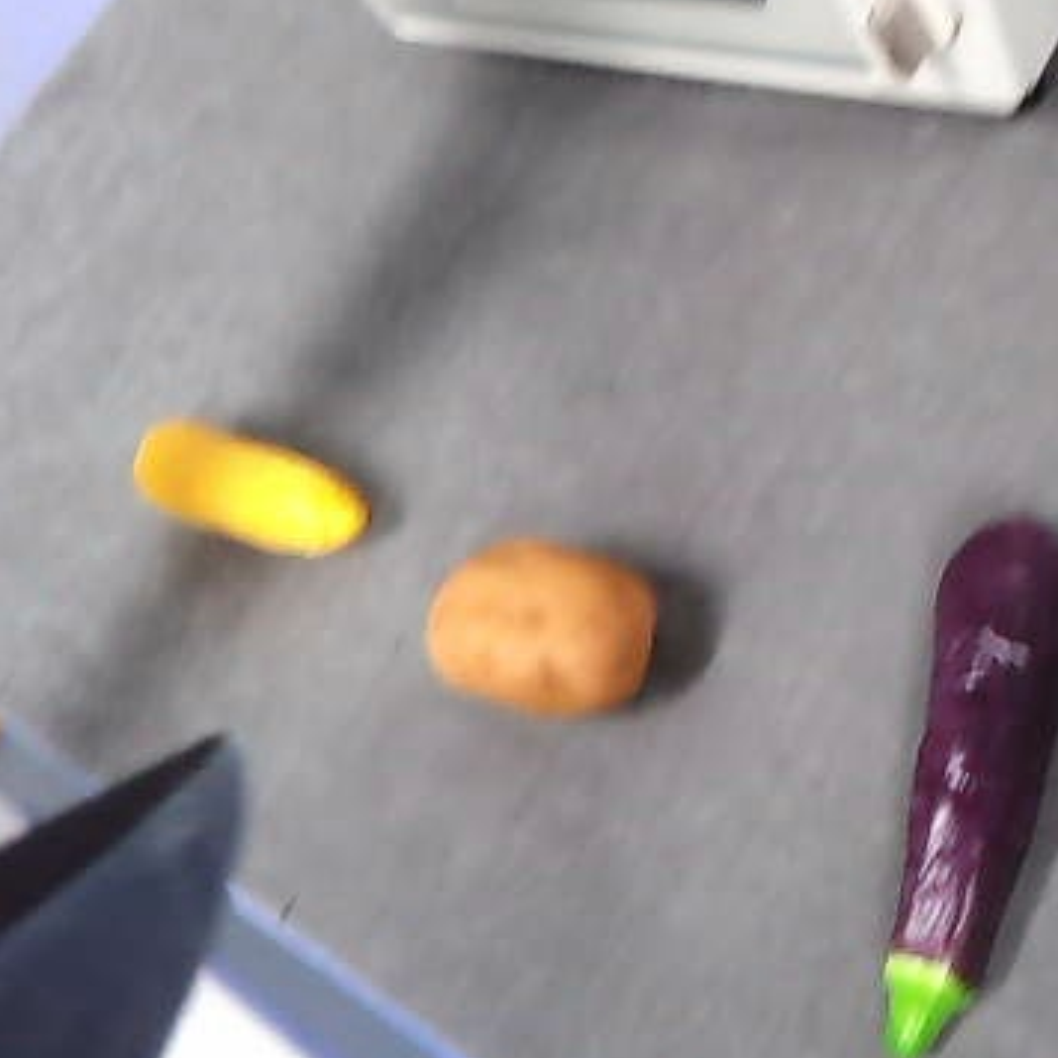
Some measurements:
Pushing it away from the image centre, which direction does the eggplant go: right or left? right
To crop away whatever lies beyond the eggplant, on the side opposite the yellow corn-like toy, which edge of the image would you trim, right or left? right
To set a block down between the potato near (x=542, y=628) and the yellow corn-like toy in the image, which side of the yellow corn-like toy should it go on, left or right? right
